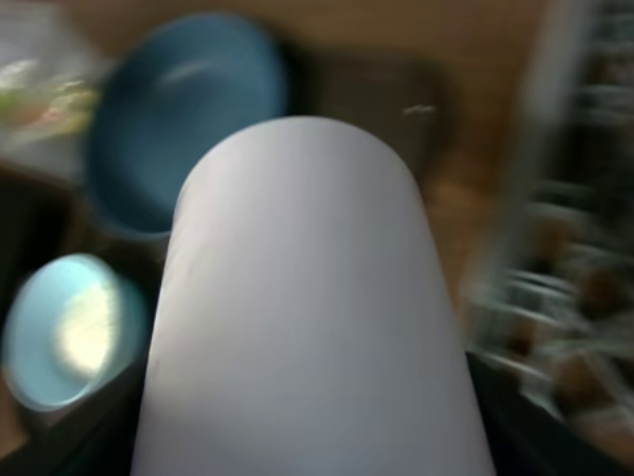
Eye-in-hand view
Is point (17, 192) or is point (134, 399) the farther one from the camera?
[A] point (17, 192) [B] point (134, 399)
A
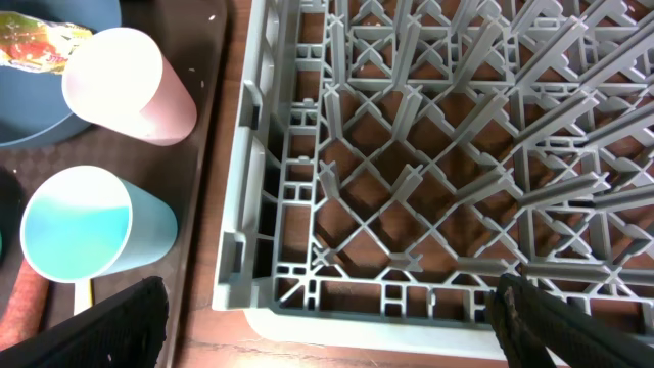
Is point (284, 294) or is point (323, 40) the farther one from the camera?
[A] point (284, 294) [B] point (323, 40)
B
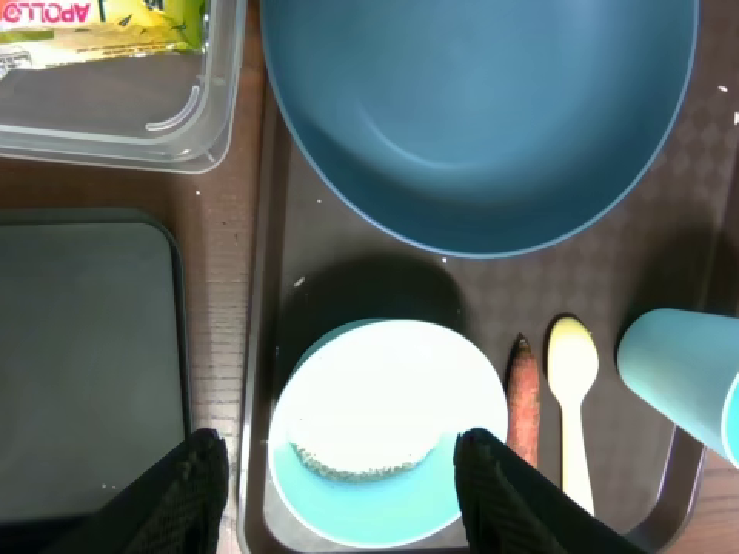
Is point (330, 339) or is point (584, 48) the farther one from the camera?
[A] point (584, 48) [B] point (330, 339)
A
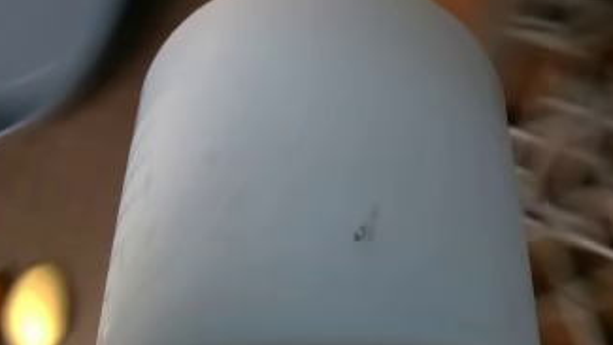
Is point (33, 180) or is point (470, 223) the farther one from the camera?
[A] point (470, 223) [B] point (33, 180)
B
